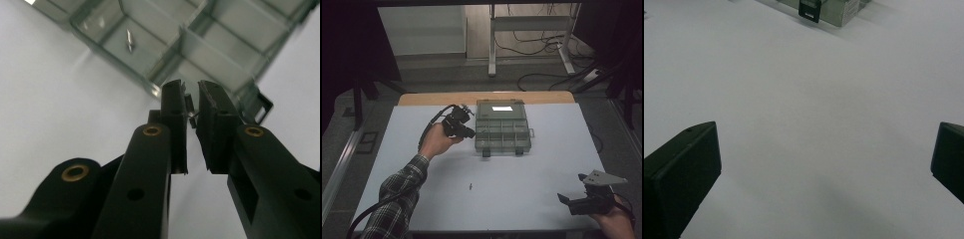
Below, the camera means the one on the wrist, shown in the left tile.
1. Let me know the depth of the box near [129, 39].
7.7 in
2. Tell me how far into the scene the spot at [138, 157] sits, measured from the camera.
2.7 in
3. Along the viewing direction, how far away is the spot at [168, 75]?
7.5 in
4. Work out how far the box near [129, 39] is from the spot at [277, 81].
5.5 in
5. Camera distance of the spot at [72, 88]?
7.5 in
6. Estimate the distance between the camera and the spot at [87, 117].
7.3 in
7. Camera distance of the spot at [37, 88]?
7.5 in
